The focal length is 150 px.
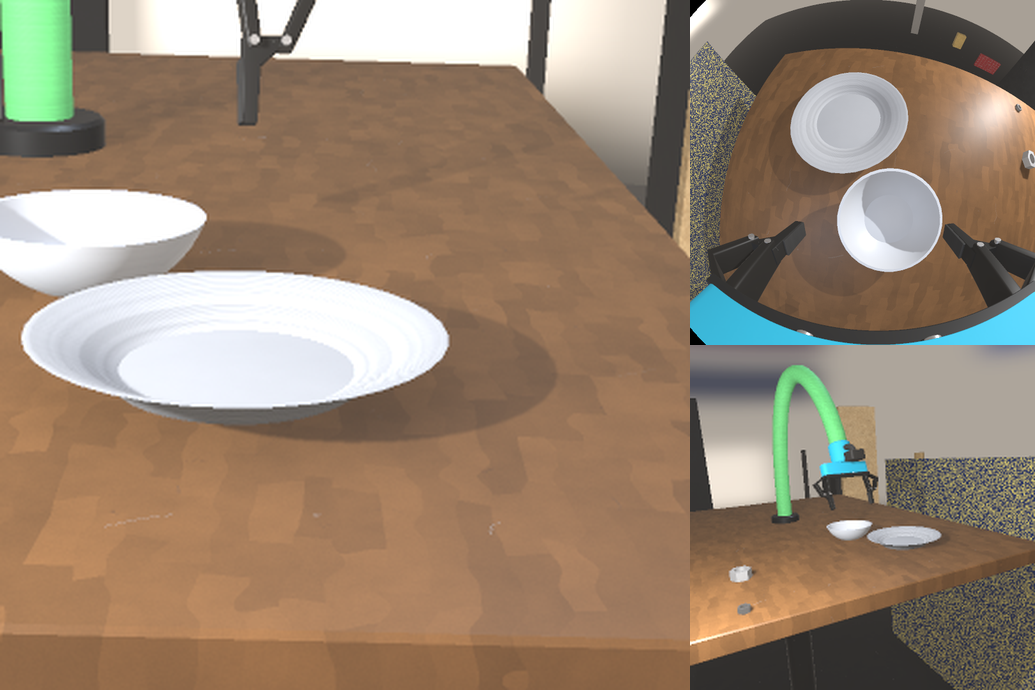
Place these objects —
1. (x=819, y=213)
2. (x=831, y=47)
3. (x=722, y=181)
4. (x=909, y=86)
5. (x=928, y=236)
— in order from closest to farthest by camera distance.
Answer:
1. (x=928, y=236)
2. (x=819, y=213)
3. (x=909, y=86)
4. (x=722, y=181)
5. (x=831, y=47)

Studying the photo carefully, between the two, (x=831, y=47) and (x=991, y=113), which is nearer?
(x=991, y=113)

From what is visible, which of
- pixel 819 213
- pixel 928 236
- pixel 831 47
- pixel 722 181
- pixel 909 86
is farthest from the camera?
pixel 831 47

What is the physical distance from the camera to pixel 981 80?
211mm

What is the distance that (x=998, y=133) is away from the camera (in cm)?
18.5

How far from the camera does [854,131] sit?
19.8cm

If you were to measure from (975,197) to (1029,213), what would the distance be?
15.7 cm

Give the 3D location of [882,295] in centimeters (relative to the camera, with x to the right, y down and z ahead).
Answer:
(2.3, 16.6, 15.4)

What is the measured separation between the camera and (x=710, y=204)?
343mm

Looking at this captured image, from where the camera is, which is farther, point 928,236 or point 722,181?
point 722,181

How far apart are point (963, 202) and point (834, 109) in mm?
228

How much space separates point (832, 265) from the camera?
169 mm

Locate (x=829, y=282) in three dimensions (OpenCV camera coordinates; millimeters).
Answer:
(-48, 148, 164)

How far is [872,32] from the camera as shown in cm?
150.7

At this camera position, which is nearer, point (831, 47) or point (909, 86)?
point (909, 86)

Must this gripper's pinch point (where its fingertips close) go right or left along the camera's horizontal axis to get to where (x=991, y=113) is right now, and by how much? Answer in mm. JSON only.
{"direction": "right", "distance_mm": 231}

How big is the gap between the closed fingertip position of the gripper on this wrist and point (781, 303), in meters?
0.233

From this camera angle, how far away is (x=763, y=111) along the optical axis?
0.753 ft

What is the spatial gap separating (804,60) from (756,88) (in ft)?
6.435

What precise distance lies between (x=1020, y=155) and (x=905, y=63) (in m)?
0.287

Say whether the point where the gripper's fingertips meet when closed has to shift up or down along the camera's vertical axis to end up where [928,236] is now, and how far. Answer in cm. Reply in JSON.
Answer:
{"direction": "down", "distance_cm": 2.8}

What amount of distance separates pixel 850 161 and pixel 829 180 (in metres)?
0.038

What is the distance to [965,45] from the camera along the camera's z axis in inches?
54.84

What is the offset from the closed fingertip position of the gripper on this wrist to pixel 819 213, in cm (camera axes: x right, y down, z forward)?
(-6.4, 0.8, 8.1)

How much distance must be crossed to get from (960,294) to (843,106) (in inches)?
13.48

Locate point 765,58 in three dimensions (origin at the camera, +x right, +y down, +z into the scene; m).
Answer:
(-1.635, -1.829, 1.610)

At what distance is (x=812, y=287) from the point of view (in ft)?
0.535
